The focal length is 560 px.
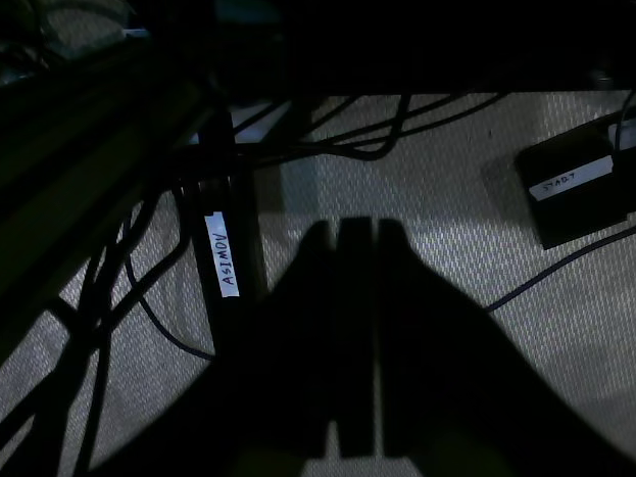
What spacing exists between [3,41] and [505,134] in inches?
18.34

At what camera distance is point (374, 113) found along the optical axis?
53.6 cm

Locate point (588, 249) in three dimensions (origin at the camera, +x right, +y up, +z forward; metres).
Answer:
(0.292, -0.011, 0.571)

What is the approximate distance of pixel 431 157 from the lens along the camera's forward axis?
0.551 metres

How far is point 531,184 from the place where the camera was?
0.523 metres

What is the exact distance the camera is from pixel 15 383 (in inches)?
26.76

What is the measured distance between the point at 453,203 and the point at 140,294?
348 mm

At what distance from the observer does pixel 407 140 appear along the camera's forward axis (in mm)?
548

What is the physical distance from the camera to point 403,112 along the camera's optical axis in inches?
20.93

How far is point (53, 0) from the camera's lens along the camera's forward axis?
0.554 metres

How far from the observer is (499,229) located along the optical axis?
1.885ft

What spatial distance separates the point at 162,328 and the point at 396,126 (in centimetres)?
34.2

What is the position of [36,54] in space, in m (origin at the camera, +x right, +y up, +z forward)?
(-0.251, 0.165, 0.566)

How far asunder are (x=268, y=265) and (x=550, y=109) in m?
0.324

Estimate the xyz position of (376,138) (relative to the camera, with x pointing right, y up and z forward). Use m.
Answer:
(0.058, 0.095, 0.545)

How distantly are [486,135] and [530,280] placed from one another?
0.173 meters

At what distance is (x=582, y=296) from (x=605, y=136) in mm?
185

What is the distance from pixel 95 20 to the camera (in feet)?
1.829
